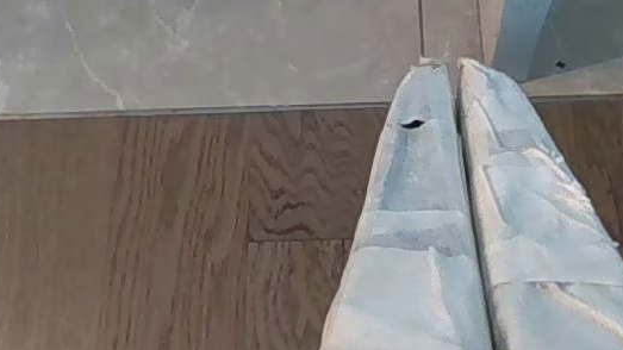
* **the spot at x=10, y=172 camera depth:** 31 in
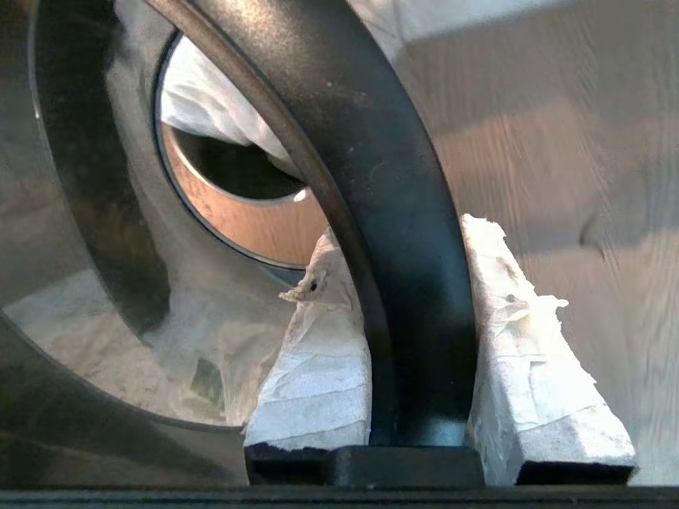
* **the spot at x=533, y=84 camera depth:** 25 in
